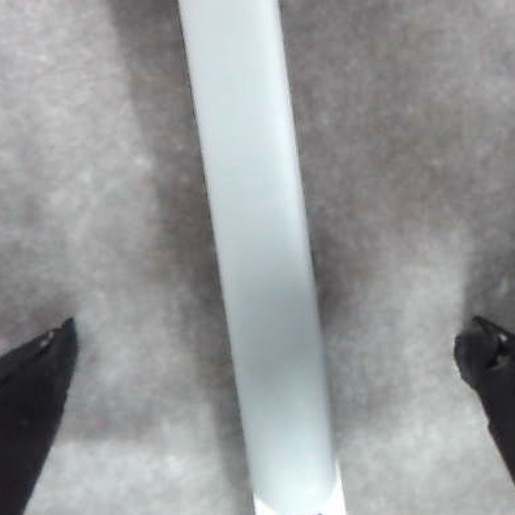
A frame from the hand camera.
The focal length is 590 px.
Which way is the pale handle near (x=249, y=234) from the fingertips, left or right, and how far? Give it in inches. Left: 0.2 inches
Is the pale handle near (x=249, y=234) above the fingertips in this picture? Yes
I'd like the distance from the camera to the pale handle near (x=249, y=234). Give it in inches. 4.8 inches
